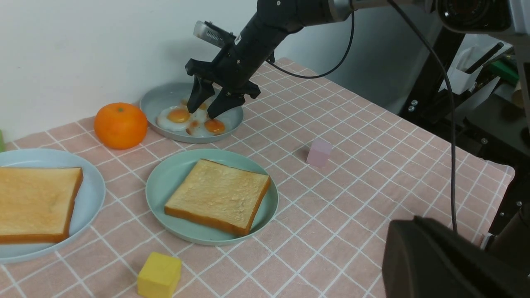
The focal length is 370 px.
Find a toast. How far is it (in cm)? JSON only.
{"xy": [216, 199], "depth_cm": 53.4}
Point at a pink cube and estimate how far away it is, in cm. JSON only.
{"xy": [321, 147], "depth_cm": 68.2}
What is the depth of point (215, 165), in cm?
59.1
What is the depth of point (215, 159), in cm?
62.2
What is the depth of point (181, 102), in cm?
73.5
